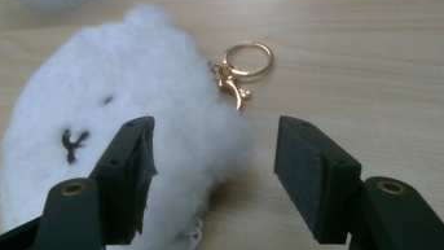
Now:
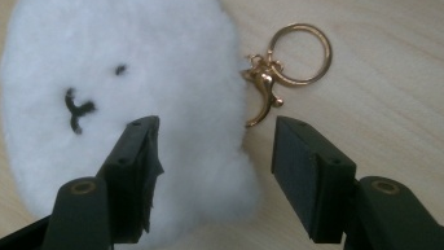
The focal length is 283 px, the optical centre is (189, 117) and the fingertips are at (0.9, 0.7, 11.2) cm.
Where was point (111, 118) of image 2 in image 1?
[104, 137]
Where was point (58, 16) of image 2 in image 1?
[56, 79]
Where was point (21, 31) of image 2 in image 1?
[25, 101]
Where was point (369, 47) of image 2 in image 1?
[300, 40]
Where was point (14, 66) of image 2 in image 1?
[16, 126]
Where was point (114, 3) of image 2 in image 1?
[98, 55]
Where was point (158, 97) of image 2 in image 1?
[144, 106]
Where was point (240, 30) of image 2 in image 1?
[198, 46]
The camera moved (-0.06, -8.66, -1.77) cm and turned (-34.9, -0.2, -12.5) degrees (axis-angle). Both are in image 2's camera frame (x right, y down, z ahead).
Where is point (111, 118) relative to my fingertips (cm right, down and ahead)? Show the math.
Same point in image 1: (104, 137)
Lens distortion: small
With the camera's turn undone = (104, 137) rotated by (34.9, 0.2, 12.5) degrees = (108, -75)
Disparity in y = -75 − 118 = -193 px
Pixels from centre = -75 − 117 = -192 px
Depth = (focal length × move down − pixels from centre × move ahead) ÷ disparity = (283 × (-8.66) − (-192) × (-1.77)) ÷ (-193) = (-2450.78 − 339.84) ÷ (-193) = -2790.62 ÷ (-193) = 14.5 cm
Right of the camera = (x − centre x) × depth ÷ focal length = (111 − 189) × 14.5 ÷ 283 = -4.0 cm
Down from the camera = (y − centre y) × depth ÷ focal length = (118 − 117) × 14.5 ÷ 283 = 0.1 cm
From the fingertips = (right, down, depth) − fingertips = (-4.0, 0.1, 14.5) − (0.9, 0.7, 11.2) = (-4.9, -0.6, 3.3) cm
Between the fingers? no
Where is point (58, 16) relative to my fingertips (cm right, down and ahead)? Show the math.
Same point in image 1: (56, 79)
Lens distortion: small
With the camera's turn undone = (56, 79) rotated by (34.9, 0.2, 12.5) degrees = (45, -187)
Disparity in y = -187 − 16 = -203 px
Pixels from centre = -187 − 117 = -304 px
Depth = (focal length × move down − pixels from centre × move ahead) ÷ disparity = (283 × (-8.66) − (-304) × (-1.77)) ÷ (-203) = (-2450.78 − 538.08) ÷ (-203) = -2988.86 ÷ (-203) = 14.7 cm
Right of the camera = (x − centre x) × depth ÷ focal length = (58 − 189) × 14.7 ÷ 283 = -6.8 cm
Down from the camera = (y − centre y) × depth ÷ focal length = (16 − 117) × 14.7 ÷ 283 = -5.2 cm
From the fingertips = (right, down, depth) − fingertips = (-6.8, -5.2, 14.7) − (0.9, 0.7, 11.2) = (-7.7, -5.9, 3.5) cm
Between the fingers? no
